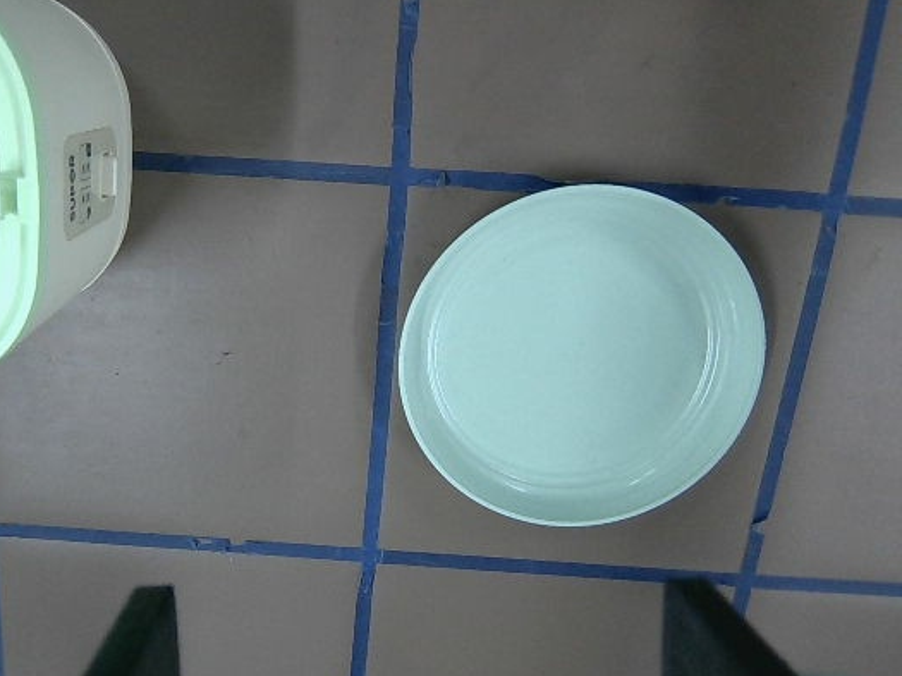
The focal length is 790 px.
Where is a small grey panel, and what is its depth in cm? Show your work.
Position in the image: (86, 183)
Edges: (91, 131), (91, 226)
Span in the image = 226 - 131 = 95 px
Actual span ≈ 4.1 cm
Distance from the camera = focal length × actual span / span in the image = 790 × 4.1 / 95 = 34.1 cm
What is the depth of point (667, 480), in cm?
46.4
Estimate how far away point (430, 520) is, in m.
0.497
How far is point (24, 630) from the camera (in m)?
0.530
